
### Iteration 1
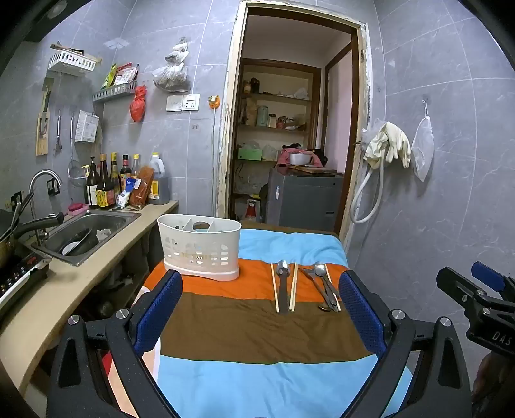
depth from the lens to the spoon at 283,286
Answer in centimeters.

approximately 42.4 cm

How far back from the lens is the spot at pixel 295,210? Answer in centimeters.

approximately 138.2 cm

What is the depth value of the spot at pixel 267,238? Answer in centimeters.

approximately 61.2 cm

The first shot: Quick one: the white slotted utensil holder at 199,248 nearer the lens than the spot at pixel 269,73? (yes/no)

yes


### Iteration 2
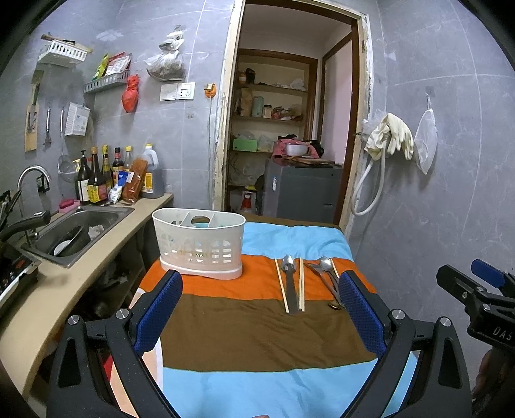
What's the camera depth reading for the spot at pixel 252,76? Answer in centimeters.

approximately 174.9 cm

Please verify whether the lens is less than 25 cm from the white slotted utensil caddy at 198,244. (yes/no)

no


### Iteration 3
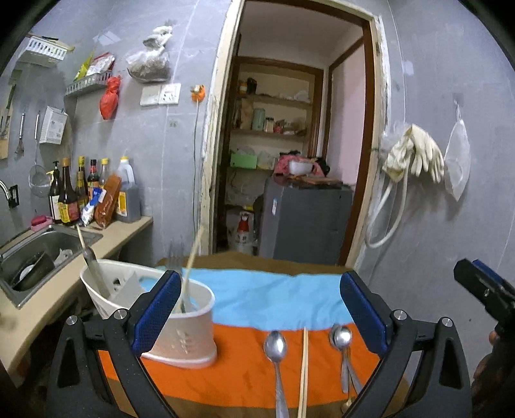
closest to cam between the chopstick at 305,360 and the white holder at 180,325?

the white holder

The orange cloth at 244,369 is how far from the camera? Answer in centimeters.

approximately 22.0 cm

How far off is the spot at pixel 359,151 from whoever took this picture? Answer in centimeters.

approximately 113.8 cm


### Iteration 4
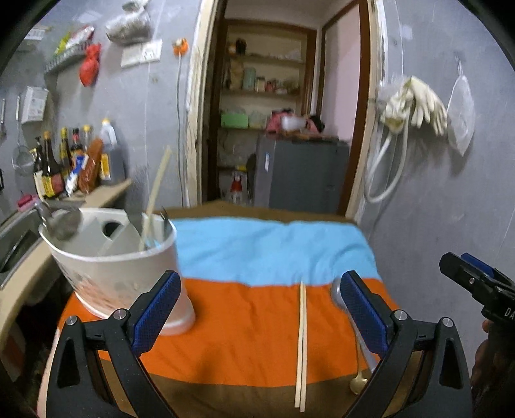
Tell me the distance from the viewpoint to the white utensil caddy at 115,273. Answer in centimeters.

approximately 12.4 cm

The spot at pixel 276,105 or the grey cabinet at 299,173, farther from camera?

the spot at pixel 276,105


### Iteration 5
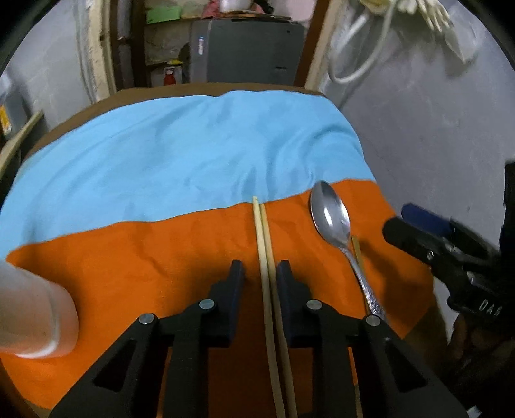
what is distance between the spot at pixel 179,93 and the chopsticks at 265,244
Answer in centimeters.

approximately 20.9 cm

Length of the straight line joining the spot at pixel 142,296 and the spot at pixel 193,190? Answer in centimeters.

approximately 8.5 cm

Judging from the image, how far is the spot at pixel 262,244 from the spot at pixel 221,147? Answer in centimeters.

approximately 9.5 cm


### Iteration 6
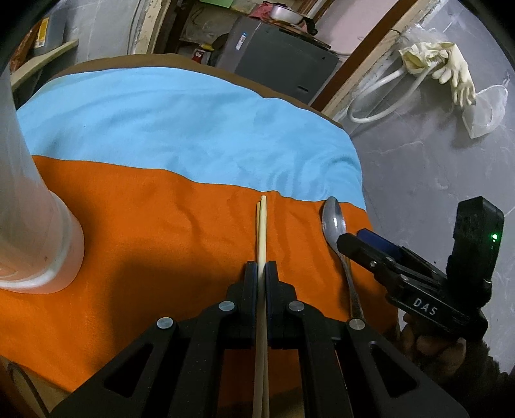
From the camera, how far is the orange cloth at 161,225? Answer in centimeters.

approximately 11.2 cm

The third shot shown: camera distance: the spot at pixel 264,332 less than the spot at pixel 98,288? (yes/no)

no

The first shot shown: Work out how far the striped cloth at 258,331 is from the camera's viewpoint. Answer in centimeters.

approximately 29.6 cm

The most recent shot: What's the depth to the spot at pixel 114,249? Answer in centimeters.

approximately 9.1 cm

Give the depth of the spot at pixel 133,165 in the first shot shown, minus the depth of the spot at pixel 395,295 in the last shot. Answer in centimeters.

76.5 cm

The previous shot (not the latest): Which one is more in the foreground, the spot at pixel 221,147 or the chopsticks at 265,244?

the chopsticks at 265,244

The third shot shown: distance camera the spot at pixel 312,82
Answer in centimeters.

approximately 172.2 cm

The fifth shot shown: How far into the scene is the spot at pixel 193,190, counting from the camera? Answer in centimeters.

approximately 14.4 cm

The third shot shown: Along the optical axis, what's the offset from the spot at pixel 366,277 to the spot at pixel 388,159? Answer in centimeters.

approximately -27.0 cm

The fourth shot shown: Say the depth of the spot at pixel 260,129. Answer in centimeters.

approximately 177.9 cm

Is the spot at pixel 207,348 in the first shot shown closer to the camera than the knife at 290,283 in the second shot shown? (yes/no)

yes

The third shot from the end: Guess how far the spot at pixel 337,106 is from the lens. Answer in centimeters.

approximately 122.6 cm

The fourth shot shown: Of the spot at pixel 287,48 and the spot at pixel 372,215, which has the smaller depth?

the spot at pixel 372,215

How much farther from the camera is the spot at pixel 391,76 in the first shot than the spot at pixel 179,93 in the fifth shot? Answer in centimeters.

47.8 cm

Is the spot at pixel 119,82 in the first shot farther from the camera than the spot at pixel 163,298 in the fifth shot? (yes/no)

yes

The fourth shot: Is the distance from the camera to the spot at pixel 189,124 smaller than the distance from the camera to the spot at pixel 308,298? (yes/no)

no

